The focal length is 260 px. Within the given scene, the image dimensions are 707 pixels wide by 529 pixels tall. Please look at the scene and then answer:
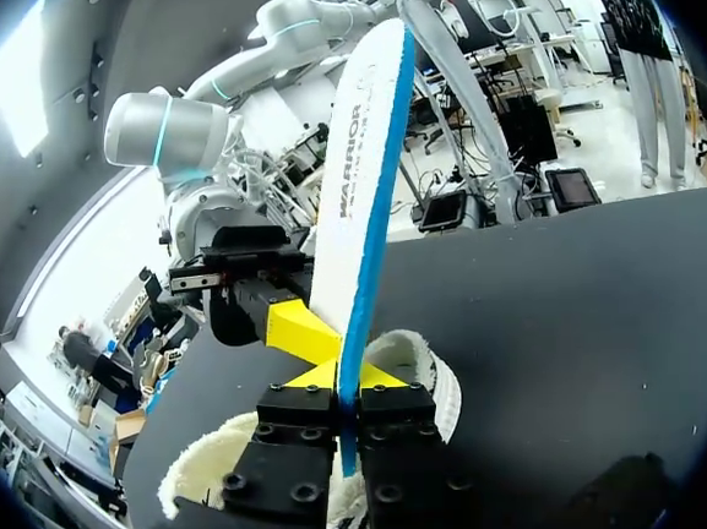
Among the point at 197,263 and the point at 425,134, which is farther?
the point at 425,134

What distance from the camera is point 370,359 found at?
0.171 metres

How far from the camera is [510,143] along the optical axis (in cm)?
107.0

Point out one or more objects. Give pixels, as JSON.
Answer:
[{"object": "insole", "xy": [364, 187]}]

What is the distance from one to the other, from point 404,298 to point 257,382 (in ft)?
0.678

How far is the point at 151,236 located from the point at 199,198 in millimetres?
4628

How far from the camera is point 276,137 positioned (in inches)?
205.07

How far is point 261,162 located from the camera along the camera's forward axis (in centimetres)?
163.4

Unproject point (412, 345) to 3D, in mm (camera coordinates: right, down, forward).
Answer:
(38, 52, 156)

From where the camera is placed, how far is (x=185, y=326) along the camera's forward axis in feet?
3.837

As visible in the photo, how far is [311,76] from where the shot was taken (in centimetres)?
530.5

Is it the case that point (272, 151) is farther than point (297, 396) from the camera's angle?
Yes

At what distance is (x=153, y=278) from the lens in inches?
108.48

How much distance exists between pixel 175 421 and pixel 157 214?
4.607 metres

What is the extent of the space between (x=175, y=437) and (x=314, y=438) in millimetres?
427

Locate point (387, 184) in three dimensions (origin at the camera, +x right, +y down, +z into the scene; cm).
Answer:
(1.2, -2.7, 8.4)

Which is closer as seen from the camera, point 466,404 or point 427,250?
point 466,404

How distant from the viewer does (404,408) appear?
0.073 m
